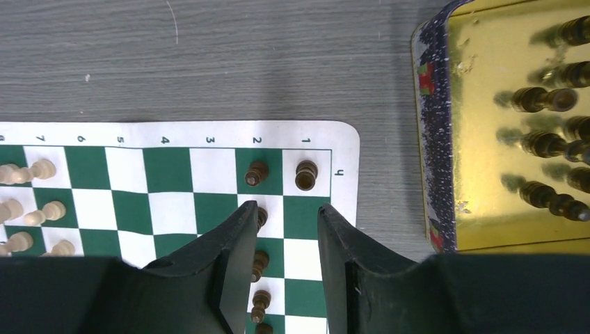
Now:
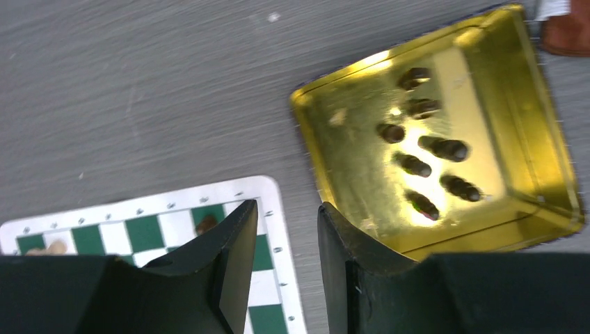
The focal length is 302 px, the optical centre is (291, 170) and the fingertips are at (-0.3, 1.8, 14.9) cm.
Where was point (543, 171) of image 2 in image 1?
out of view
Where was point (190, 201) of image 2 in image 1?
[239, 139]
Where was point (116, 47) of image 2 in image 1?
out of view
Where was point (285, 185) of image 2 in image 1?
[368, 140]
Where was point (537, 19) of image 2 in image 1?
out of view
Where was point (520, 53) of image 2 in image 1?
out of view
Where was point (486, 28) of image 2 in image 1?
out of view
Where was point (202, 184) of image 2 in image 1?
[259, 120]
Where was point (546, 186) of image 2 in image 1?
out of view
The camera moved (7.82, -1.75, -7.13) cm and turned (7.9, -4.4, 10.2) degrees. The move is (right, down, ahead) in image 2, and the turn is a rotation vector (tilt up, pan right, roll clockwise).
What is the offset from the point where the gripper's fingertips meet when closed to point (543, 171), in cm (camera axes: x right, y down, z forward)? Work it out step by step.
Match in image 1: out of view, so can't triangulate
Depth by eye ≈ 23.8 cm
Right of the camera ≈ 20.2 cm
Down from the camera ≈ 0.1 cm
From the fingertips = (right, down, depth) − fingertips = (20.2, 0.1, 23.8) − (-0.3, 1.8, 14.9) = (20.5, -1.7, 8.9) cm
Between the fingers? no
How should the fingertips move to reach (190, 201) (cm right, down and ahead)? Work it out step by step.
Match in image 1: (239, 139)
Lens distortion: small
Without the rotation = (239, 139) rotated by (-7.9, 4.4, -10.2) degrees = (262, 188)
Disparity in x = 262 − 190 = 72 px
Pixels from centre = 262 − 291 = -29 px
Depth = (focal length × move right − pixels from centre × move ahead) / disparity = (302 × 7.82 − (-29) × (-7.13)) / 72 = (2361.64 − 206.77) / 72 = 2154.87 / 72 = 29.9 cm
Right of the camera = (x − centre x) × depth / focal length = (190 − 291) × 29.9 / 302 = -10.0 cm
Down from the camera = (y − centre y) × depth / focal length = (201 − 170) × 29.9 / 302 = 3.1 cm
From the fingertips = (right, down, depth) − fingertips = (-10.0, 3.1, 29.9) − (-0.3, 1.8, 14.9) = (-9.7, 1.3, 15.0) cm
Between the fingers? no
